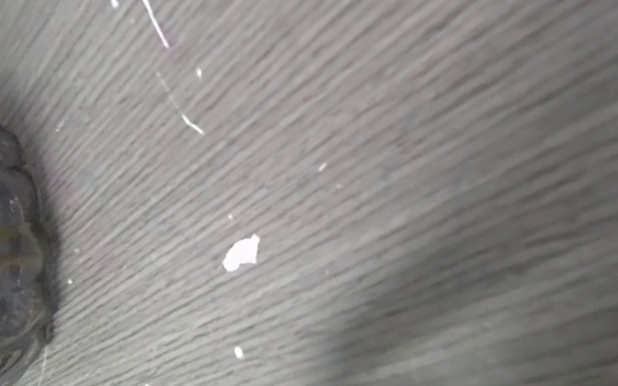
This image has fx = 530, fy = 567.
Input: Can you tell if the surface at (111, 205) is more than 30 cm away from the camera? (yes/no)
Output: no
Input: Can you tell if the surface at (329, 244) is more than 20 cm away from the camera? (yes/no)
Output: no
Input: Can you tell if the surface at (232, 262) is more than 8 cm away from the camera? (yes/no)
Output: yes
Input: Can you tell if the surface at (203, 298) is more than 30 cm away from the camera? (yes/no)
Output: no
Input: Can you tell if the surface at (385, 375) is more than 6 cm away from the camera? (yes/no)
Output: yes
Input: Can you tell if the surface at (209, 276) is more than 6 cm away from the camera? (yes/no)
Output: yes
